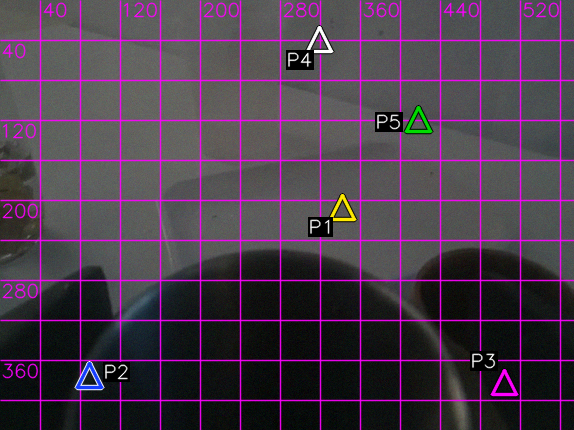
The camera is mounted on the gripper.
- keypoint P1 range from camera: 371 mm.
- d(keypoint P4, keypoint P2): 536 mm.
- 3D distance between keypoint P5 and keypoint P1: 210 mm.
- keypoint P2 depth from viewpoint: 86 mm.
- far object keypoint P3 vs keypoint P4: Keypoint P4.
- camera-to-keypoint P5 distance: 522 mm.
